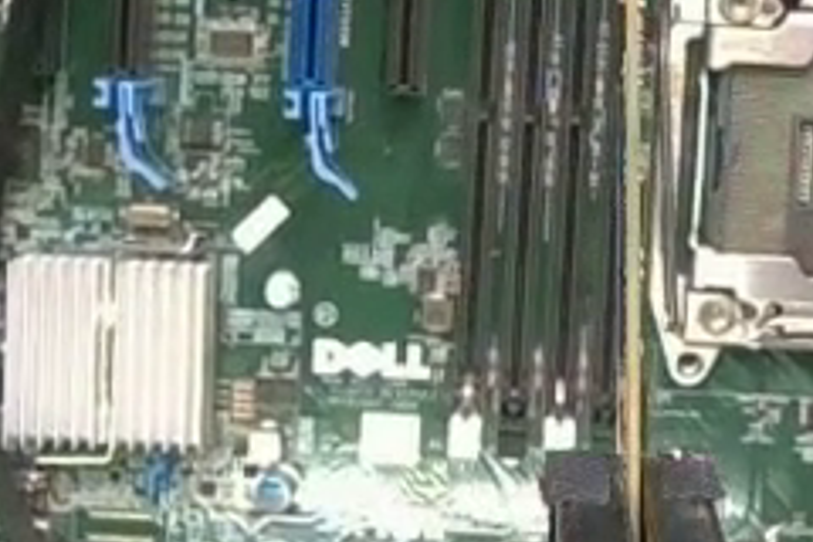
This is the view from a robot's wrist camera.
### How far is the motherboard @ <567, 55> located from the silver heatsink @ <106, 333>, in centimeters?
Around 12.0 cm.

